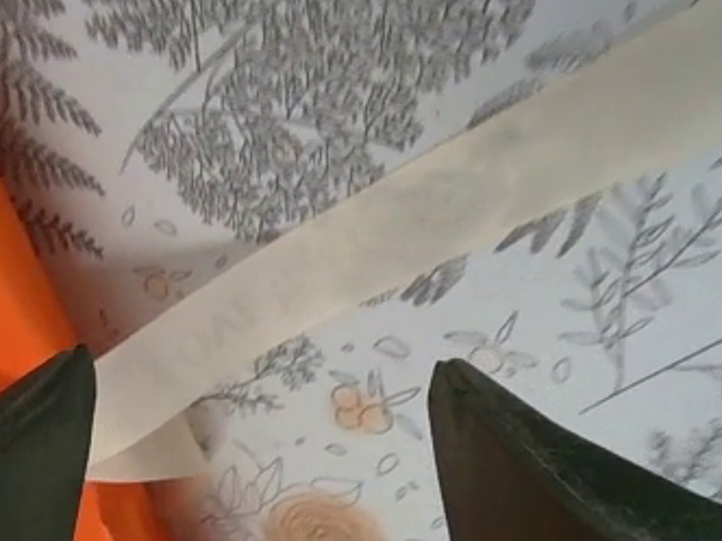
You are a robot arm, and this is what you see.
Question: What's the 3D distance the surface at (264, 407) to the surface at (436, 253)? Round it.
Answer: 7 centimeters.

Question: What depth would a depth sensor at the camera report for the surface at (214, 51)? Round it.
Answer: 21 centimeters.

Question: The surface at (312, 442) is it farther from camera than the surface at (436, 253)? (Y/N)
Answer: Y.

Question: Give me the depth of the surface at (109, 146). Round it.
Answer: 23 centimeters.

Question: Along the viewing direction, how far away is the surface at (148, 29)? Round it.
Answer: 21 centimeters.

